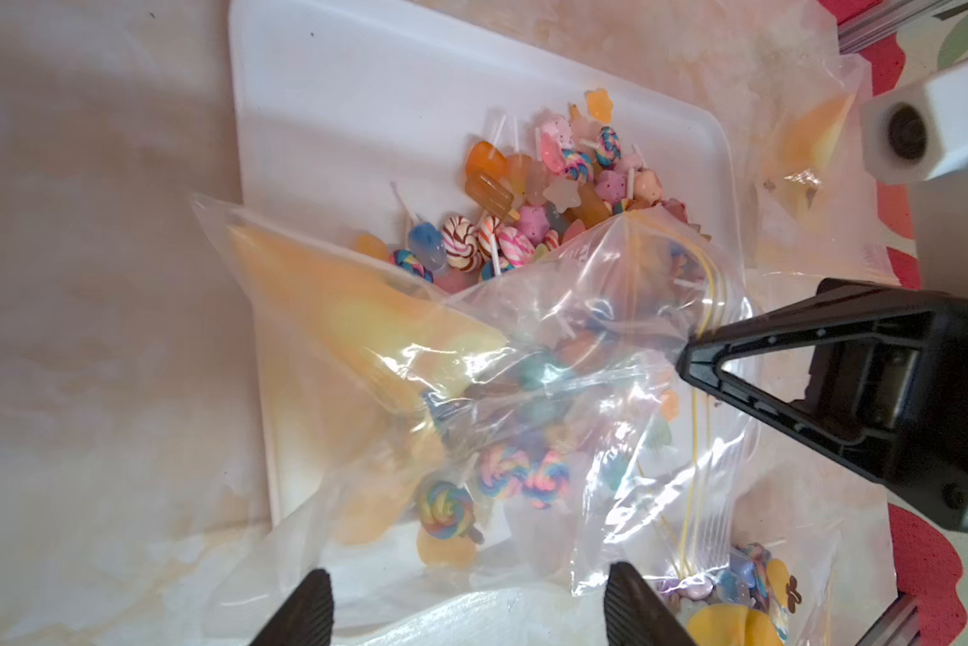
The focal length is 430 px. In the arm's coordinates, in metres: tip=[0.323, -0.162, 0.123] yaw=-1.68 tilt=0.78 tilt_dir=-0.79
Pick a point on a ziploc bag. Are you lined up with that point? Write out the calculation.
Ziploc bag: at (541, 442)
Going straight down, the gripper lands at: (333, 495)
Gap right in the image ≈ 0.069 m
Gap up in the image ≈ 0.022 m
Image right, in the arm's axes = (cos(yaw), sin(yaw)) = (cos(-1.68), sin(-1.68)) = (-0.109, -0.994)
Image up, in the arm's axes = (-sin(yaw), cos(yaw)) = (0.994, -0.109)
Move = gap right * image right + gap up * image up = 0.069 * (-0.109, -0.994) + 0.022 * (0.994, -0.109) = (0.014, -0.071) m
Target = tip + move = (0.323, -0.162) + (0.014, -0.071) = (0.337, -0.233) m
Length of the move = sqrt(0.014^2 + (-0.071)^2) = 0.072 m
Lined up (within 0.02 m)? 0.072 >= 0.02, so no
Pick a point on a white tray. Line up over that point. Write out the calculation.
White tray: at (370, 82)
Going straight down, the gripper lands at: (333, 495)
Gap right in the image ≈ 0.012 m
Gap up in the image ≈ 0.181 m
Image right, in the arm's axes = (cos(yaw), sin(yaw)) = (cos(-1.68), sin(-1.68)) = (-0.109, -0.994)
Image up, in the arm's axes = (-sin(yaw), cos(yaw)) = (0.994, -0.109)
Move = gap right * image right + gap up * image up = 0.012 * (-0.109, -0.994) + 0.181 * (0.994, -0.109) = (0.179, -0.032) m
Target = tip + move = (0.323, -0.162) + (0.179, -0.032) = (0.502, -0.194) m
Length of the move = sqrt(0.179^2 + (-0.032)^2) = 0.182 m
Already lined up (within 0.02 m)? 0.182 >= 0.02, so no
